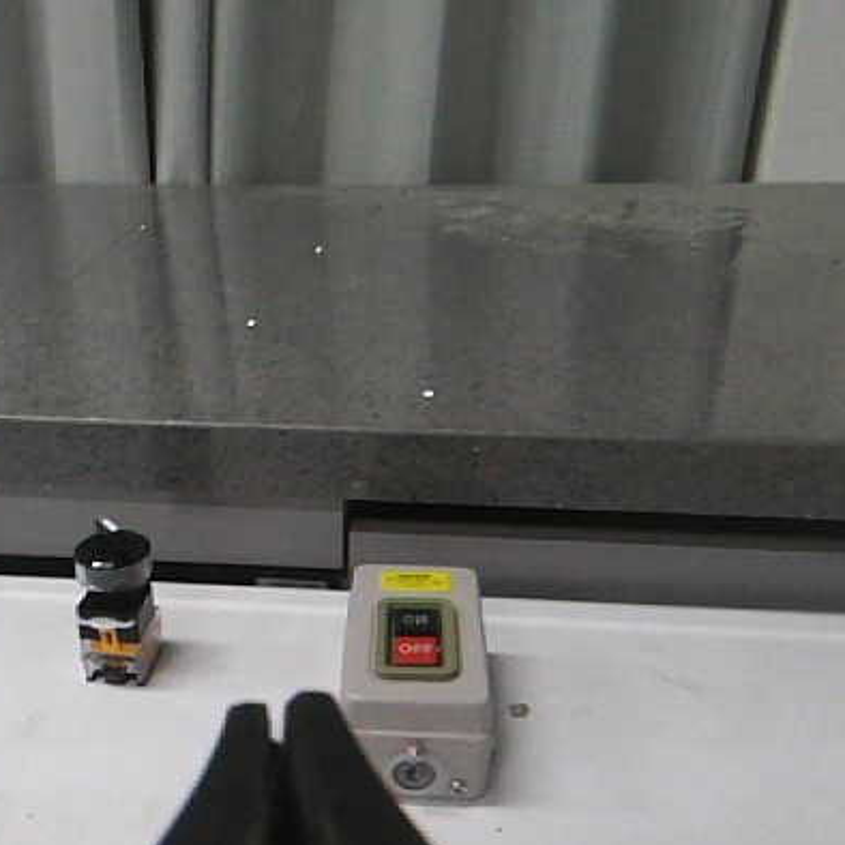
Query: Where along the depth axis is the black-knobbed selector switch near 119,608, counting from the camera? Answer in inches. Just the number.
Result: 18.6
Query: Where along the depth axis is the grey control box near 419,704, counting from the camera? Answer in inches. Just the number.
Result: 15.6
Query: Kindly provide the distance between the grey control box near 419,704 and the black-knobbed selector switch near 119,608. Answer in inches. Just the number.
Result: 5.8
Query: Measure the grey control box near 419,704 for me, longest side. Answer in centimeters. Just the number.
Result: 10.4
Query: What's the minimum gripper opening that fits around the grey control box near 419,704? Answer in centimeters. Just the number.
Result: 5.7
